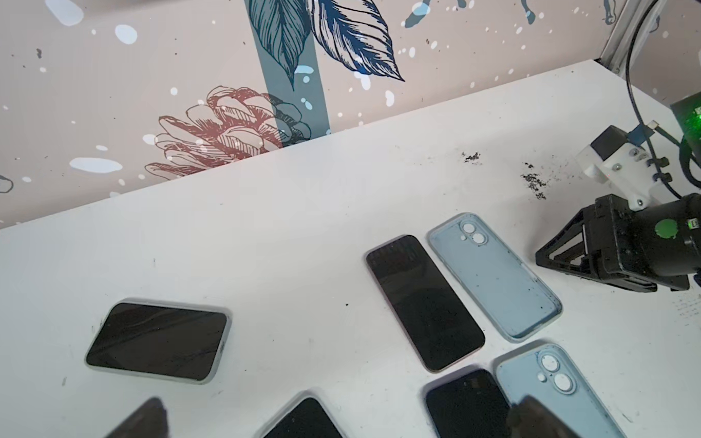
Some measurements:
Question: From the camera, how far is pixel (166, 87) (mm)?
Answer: Maybe 474 mm.

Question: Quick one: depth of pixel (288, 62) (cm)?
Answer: The depth is 51.1 cm.

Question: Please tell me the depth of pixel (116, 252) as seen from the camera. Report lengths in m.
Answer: Pixel (116, 252) sits about 0.466 m away.

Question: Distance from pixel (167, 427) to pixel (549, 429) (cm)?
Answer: 9.9 cm

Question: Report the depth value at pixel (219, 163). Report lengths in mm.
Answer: Looks like 575 mm.

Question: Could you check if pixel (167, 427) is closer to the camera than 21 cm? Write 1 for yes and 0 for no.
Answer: 1

